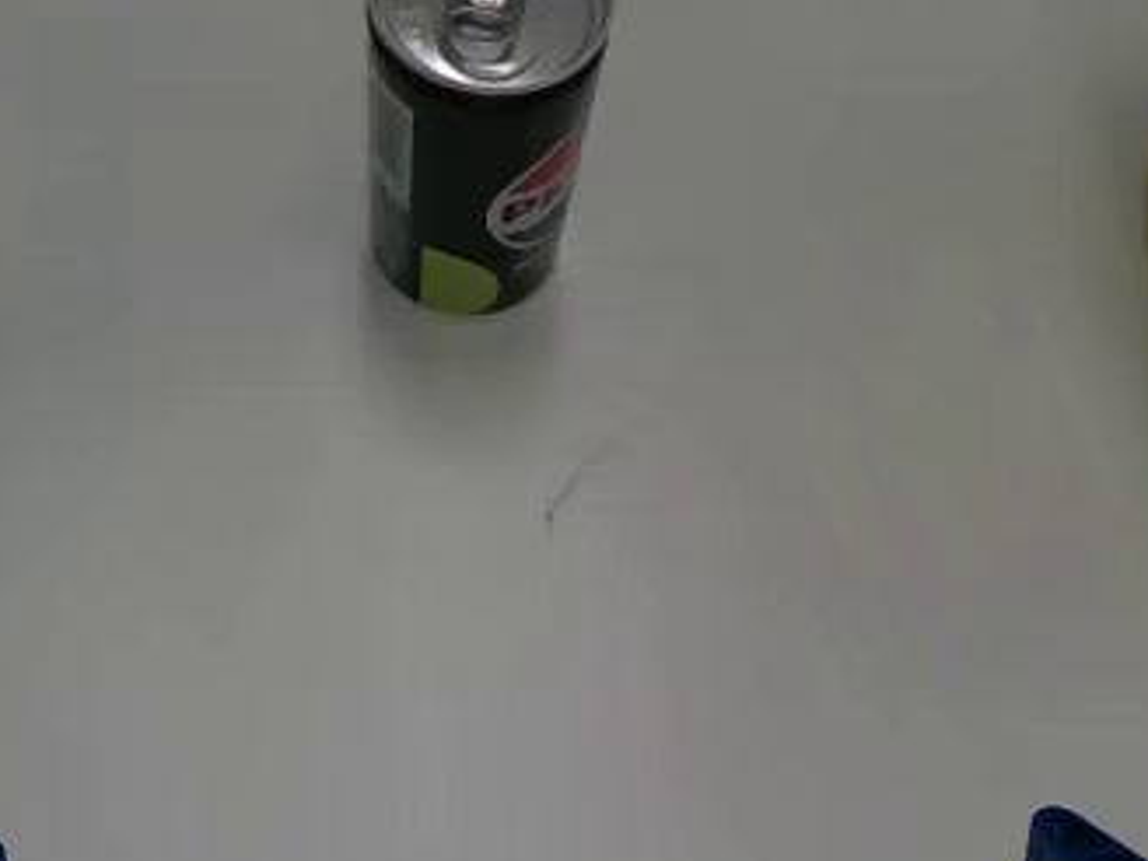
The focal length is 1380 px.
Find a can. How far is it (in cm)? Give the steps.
Location: (488, 50)
Opposite edges: (369, 105), (589, 105)
Size in the image = 589 - 369 = 220 px
Actual size ≈ 4.8 cm
Depth = focal length × actual size / size in the image = 1380 × 4.8 / 220 = 30.1 cm
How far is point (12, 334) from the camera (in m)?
0.355
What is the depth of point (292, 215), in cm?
37.6
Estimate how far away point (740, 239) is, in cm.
39.0
